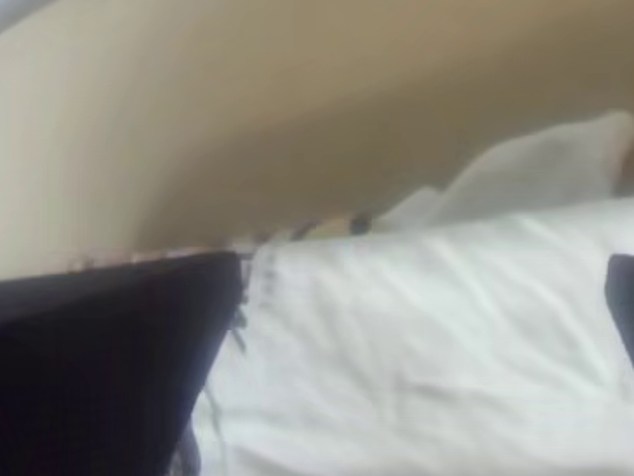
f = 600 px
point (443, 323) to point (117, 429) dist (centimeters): 13
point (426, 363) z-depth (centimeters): 19
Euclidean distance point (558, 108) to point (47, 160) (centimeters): 35
